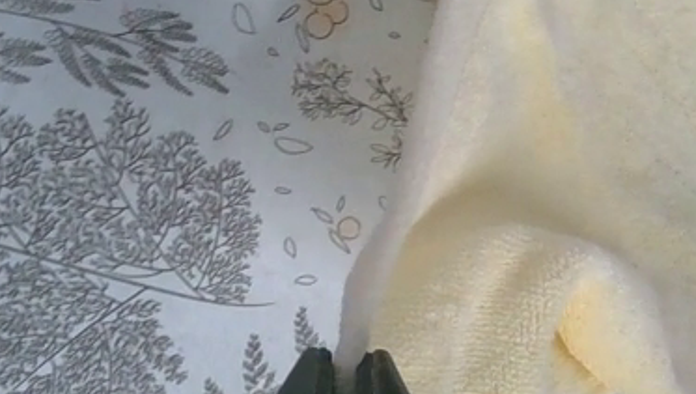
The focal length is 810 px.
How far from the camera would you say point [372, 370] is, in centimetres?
12.6cm

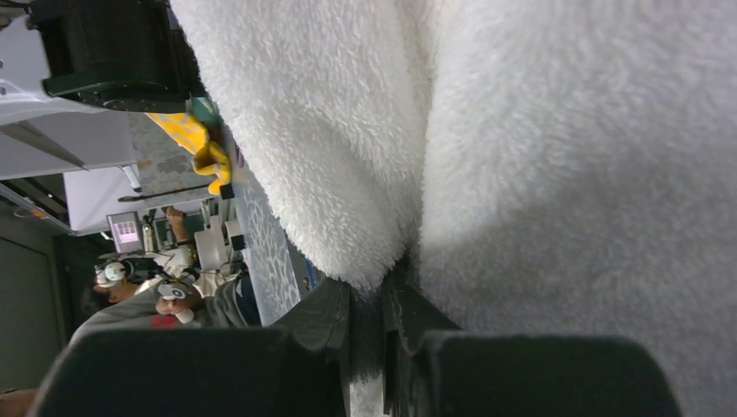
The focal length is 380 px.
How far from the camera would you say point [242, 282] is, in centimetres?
92.1cm

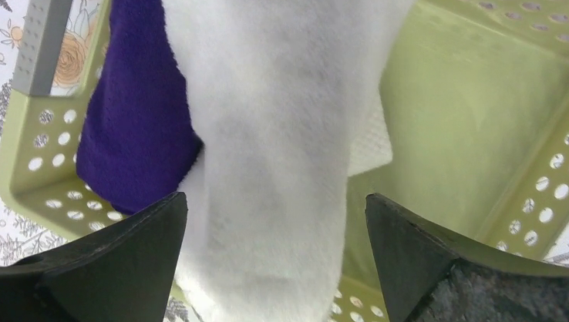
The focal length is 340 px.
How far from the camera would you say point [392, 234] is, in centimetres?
11.9cm

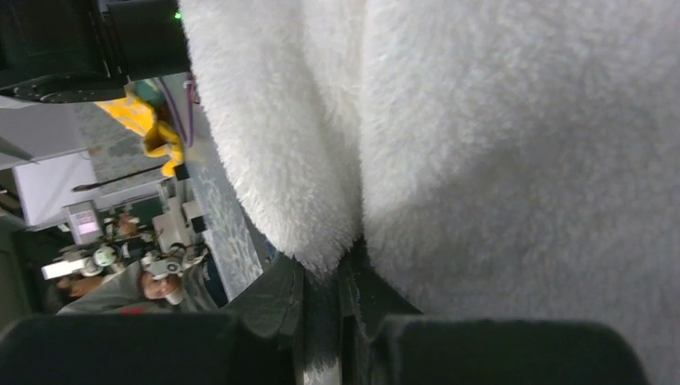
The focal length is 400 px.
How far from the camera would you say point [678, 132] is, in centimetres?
7.8cm

